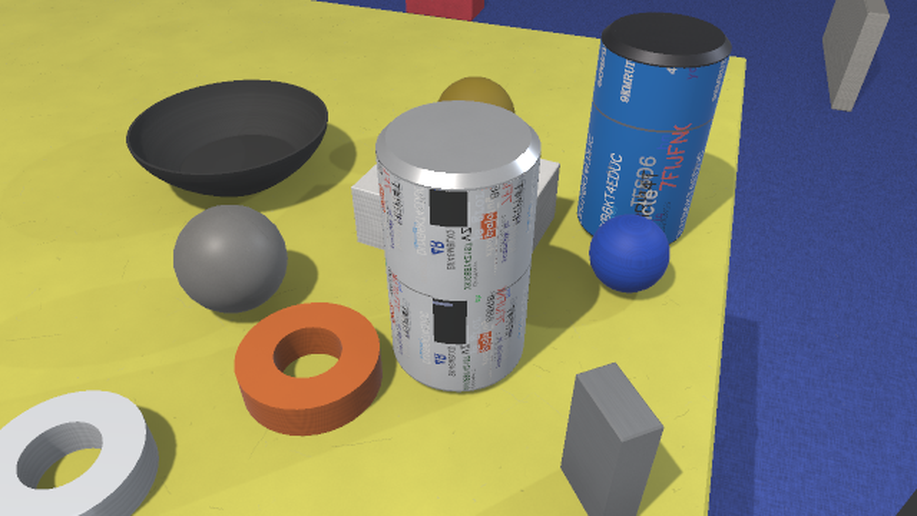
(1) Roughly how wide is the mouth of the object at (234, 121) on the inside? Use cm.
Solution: 12.4
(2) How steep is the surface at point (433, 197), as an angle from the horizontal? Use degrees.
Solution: 90
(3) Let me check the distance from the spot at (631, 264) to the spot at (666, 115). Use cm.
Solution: 7.8
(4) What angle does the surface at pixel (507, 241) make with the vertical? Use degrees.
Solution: 0
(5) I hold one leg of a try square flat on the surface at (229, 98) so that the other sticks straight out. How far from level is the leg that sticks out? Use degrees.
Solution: 30
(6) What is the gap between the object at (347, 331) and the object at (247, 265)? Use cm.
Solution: 1.4
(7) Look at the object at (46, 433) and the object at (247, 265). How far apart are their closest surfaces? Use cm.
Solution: 6.0
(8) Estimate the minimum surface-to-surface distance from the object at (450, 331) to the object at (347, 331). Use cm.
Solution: 0.7
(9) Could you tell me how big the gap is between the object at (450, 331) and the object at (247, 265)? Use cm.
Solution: 6.3
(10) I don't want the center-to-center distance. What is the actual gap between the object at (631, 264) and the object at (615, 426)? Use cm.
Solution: 9.7
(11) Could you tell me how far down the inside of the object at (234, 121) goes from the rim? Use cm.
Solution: 3.1
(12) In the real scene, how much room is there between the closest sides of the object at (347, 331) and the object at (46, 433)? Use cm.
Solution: 4.0
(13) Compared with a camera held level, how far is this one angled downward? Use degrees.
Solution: 40
